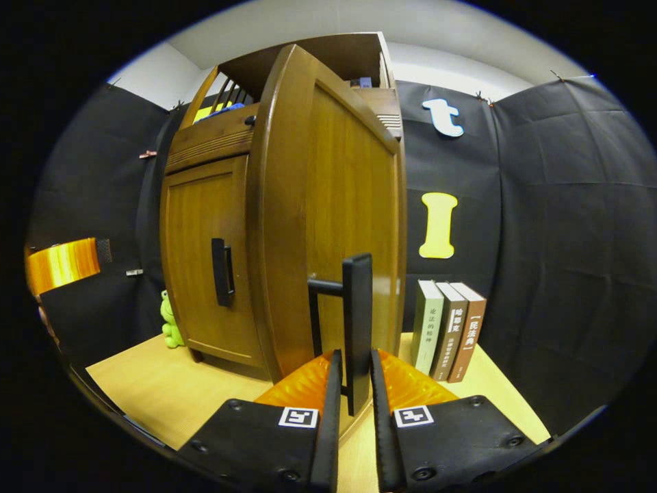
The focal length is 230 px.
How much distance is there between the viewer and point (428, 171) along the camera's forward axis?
0.846m

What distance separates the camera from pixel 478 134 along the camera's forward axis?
790 millimetres

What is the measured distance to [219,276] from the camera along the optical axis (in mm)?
370

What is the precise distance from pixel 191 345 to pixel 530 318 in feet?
4.067

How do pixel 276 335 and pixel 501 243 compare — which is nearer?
pixel 276 335

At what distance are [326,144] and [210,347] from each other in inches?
22.61

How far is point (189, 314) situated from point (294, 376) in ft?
1.639

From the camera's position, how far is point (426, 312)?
1.393ft

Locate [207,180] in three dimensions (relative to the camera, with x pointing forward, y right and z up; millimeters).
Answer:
(398, -262, 159)

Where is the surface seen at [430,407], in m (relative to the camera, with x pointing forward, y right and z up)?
(0.056, 0.037, -0.071)

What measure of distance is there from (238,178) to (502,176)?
1.132 m

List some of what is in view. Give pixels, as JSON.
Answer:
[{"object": "light wooden tabletop", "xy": [187, 390]}]

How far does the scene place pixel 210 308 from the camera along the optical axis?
16.92 inches

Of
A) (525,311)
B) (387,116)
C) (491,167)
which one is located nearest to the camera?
(387,116)

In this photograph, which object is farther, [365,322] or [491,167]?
[491,167]

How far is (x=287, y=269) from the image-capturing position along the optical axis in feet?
0.412

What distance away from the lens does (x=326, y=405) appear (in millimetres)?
72

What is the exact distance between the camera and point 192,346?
473mm
